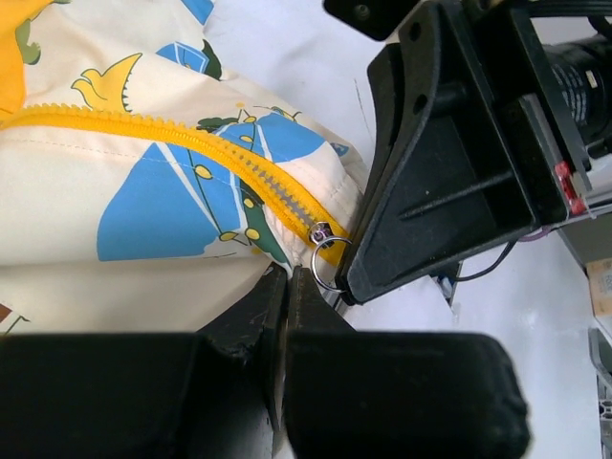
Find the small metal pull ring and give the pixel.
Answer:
[325, 264]

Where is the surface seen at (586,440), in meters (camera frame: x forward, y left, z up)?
(0.536, -0.404, -0.298)

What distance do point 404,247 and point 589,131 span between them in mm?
122

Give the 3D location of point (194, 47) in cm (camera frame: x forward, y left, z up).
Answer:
(28.5, 8.5, 14.2)

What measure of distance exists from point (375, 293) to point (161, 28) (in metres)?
0.247

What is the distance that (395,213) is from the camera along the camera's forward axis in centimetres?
14.5

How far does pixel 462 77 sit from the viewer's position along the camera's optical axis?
0.153 m

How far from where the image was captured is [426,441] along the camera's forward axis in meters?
0.029

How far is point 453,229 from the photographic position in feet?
0.499

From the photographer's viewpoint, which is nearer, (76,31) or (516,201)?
(516,201)

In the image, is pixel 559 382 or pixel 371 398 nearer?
pixel 371 398

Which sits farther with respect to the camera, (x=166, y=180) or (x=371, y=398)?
(x=166, y=180)

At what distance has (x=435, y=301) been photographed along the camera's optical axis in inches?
15.97

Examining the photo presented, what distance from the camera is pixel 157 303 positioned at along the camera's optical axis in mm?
178

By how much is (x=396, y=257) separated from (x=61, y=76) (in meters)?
0.200

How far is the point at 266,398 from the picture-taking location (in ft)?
0.258

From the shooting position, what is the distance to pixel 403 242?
0.472 feet
